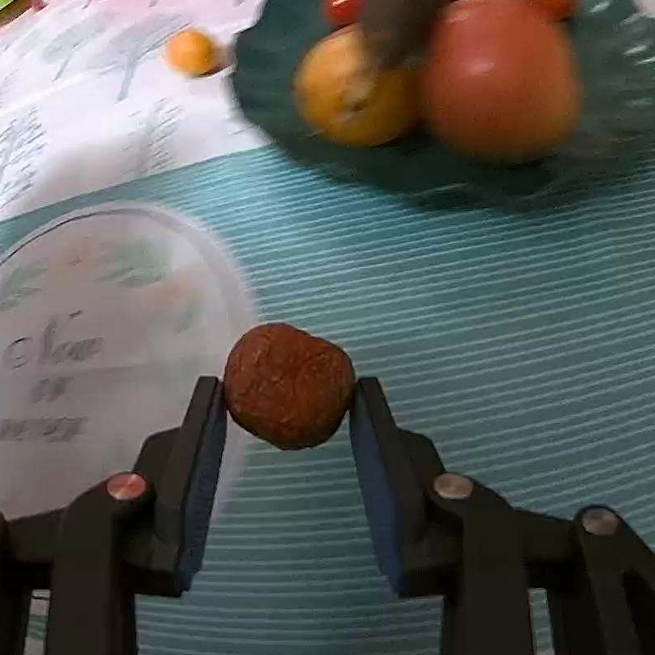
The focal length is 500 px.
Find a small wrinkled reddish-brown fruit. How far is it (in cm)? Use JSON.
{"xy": [286, 378], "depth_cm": 10.8}
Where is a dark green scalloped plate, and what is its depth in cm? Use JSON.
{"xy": [623, 50], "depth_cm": 20.4}
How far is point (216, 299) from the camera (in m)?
0.204
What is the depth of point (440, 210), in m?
0.198
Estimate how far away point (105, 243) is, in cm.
24.2
